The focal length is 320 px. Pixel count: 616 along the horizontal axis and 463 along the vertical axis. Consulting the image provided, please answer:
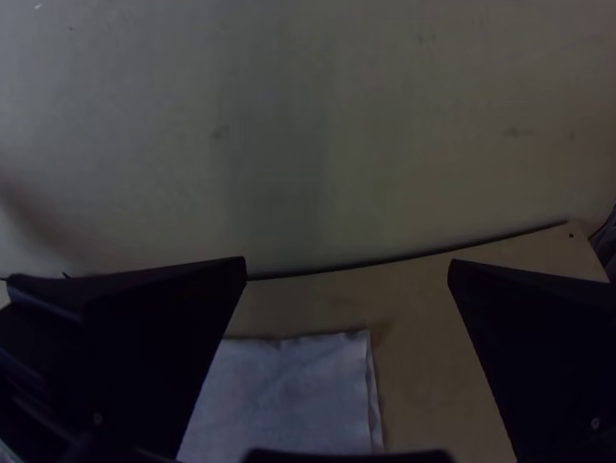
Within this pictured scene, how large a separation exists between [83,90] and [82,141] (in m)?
0.059

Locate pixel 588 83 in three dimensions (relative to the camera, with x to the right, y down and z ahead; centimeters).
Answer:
(25.4, -12.7, 18.6)

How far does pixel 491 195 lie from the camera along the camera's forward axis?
0.296 m

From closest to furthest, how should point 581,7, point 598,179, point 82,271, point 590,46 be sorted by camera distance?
point 581,7, point 590,46, point 598,179, point 82,271

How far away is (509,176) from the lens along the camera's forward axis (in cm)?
27.5

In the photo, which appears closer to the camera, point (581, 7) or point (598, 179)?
point (581, 7)

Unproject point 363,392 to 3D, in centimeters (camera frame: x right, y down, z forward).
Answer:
(4.7, 15.2, 27.3)

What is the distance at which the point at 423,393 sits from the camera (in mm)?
257

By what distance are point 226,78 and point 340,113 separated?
0.300 ft

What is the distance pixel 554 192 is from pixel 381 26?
0.918 feet

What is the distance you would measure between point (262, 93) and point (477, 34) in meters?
0.167

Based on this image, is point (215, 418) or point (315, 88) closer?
point (315, 88)

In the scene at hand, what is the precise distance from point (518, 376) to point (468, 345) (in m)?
0.244

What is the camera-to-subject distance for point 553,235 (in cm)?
30.9

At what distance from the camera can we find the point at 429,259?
13.49 inches

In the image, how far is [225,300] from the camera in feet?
0.320

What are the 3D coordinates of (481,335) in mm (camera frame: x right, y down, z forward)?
(49, 32, 81)

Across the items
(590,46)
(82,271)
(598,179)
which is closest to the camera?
(590,46)

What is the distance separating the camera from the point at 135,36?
182 mm

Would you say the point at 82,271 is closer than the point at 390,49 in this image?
No

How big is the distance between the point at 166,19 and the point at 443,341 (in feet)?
1.183

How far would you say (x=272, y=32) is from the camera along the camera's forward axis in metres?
0.186

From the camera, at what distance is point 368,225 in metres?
0.330
